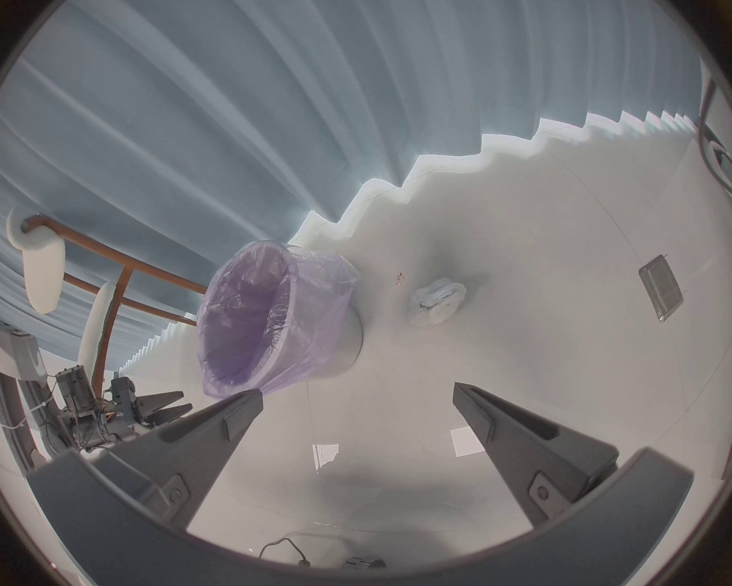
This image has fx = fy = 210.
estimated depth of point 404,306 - 0.432 m.
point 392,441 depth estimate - 0.314 m.
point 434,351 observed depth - 0.359 m.
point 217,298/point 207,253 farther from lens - Point 207,253.
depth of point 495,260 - 0.364 m.
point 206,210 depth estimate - 0.464 m.
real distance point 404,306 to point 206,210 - 0.584 m.
